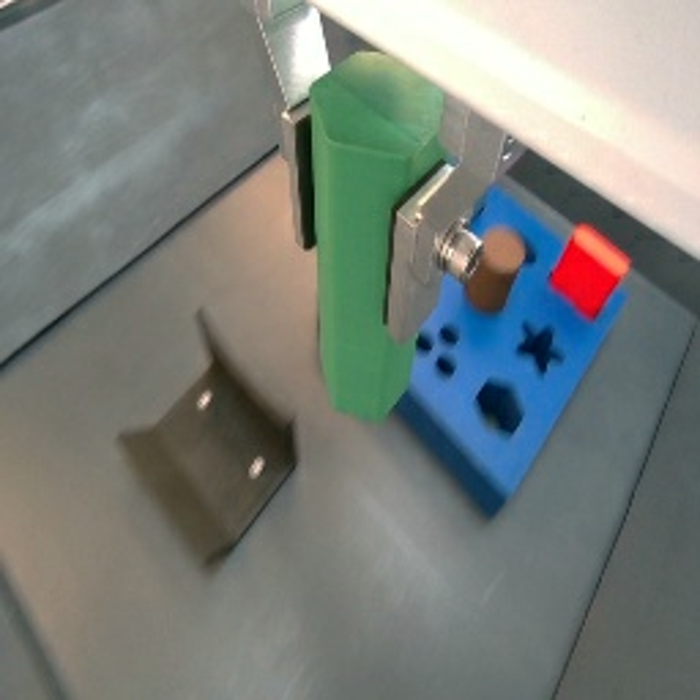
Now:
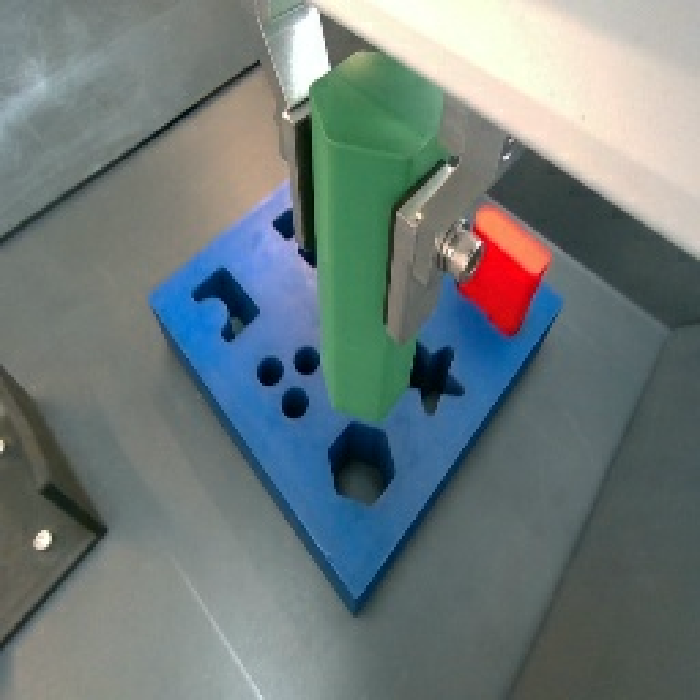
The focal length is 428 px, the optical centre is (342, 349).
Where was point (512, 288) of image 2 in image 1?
[600, 286]
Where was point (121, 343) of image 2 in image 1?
[281, 324]
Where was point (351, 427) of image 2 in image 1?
[485, 385]
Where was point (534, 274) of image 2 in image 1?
[615, 275]
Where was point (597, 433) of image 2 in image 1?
[649, 394]
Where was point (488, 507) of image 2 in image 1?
[575, 445]
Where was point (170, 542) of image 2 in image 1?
[348, 472]
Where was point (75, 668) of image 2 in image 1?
[294, 557]
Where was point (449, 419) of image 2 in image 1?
[556, 379]
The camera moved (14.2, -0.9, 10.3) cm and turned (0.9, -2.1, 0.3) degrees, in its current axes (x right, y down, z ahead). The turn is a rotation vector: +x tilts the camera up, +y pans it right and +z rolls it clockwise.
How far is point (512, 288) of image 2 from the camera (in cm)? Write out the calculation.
Match in image 1: (600, 286)
Lens distortion: small, but non-square pixels can throw off triangulation
Estimated depth ≈ 28.8 cm
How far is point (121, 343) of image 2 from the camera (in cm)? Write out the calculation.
Match in image 1: (281, 324)
Lens distortion: small
With the camera's turn undone = (281, 324) rotated by (-0.9, 2.1, -0.3) degrees = (297, 331)
Disparity in x = 297 - 121 = 176 px
Pixels from centre = 297 - 342 = -45 px
Depth = (focal length × move right - pixels from centre × move ahead) / disparity = (428 × 14.2 - (-45) × 10.3) / 176 = (6077.6 - (-463.5)) / 176 = 6541.1 / 176 = 37.2 cm
